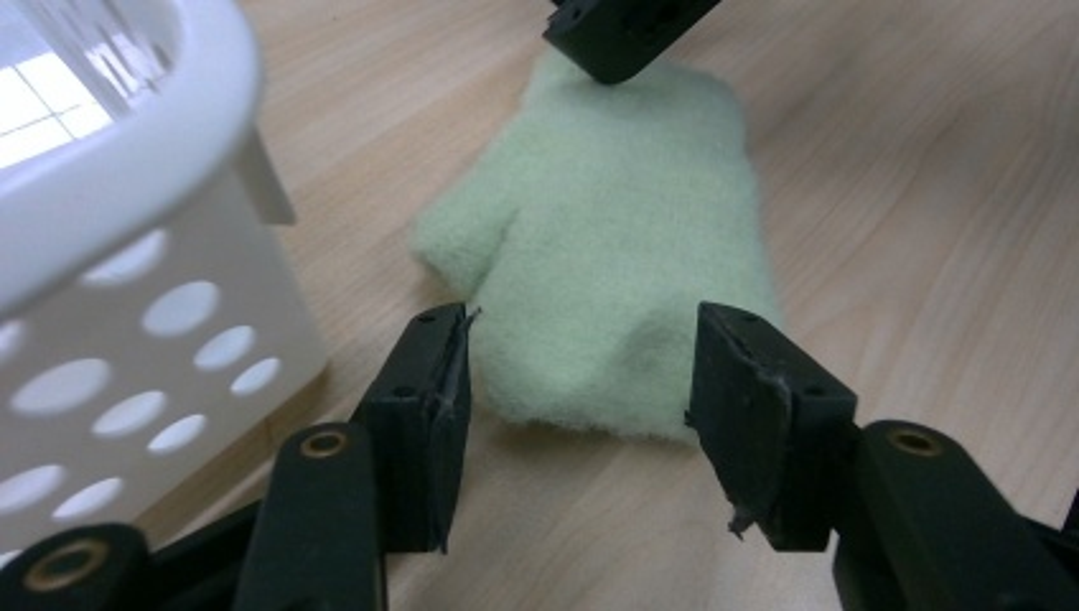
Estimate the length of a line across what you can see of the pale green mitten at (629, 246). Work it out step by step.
Actual span ~ 7.0 cm
Edges: (418, 220), (766, 263)
Apparent span = sqrt((766 - 418)**2 + (263 - 220)**2) = 351 px
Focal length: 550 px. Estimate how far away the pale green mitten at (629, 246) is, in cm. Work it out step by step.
Distance from the camera = focal length * actual span / apparent span = 550 * 7.0 / 351 = 11.0 cm
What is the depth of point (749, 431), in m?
0.072
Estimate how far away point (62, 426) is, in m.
0.070
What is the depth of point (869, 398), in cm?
13.5
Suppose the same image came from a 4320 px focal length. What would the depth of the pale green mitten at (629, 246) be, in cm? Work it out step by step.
Distance from the camera = focal length * actual span / apparent span = 4320 * 7.0 / 351 = 86.2 cm
